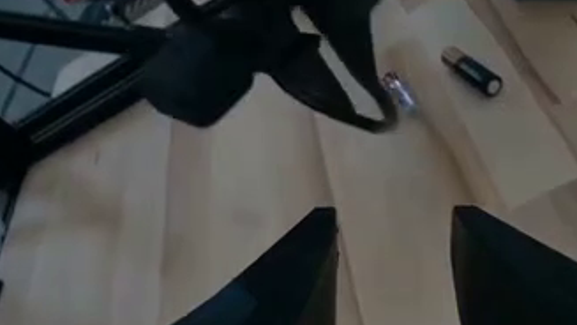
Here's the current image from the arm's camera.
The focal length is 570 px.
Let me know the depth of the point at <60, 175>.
Estimated at 58.6cm.
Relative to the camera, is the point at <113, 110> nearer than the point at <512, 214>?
nope
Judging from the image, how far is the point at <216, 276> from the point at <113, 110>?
Roughly 28.6cm in a straight line.
